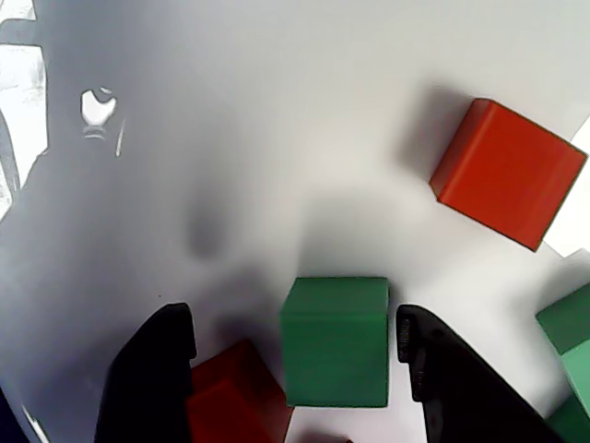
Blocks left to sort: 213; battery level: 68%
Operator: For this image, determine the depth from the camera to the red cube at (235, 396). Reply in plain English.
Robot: I'd estimate 92 mm.
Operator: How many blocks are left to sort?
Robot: 213 blocks
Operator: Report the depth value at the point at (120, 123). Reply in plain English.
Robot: 107 mm or so.
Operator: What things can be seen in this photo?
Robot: Red blocks, green blocks, two black gripper fingers and a pale, shiny surface are in view.
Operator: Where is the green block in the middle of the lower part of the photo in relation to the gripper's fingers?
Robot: It is between the two black gripper fingers.
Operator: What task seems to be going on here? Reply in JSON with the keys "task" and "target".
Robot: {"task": "picking up or placing a block", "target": "green block"}
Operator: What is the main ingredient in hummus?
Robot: Chickpeas
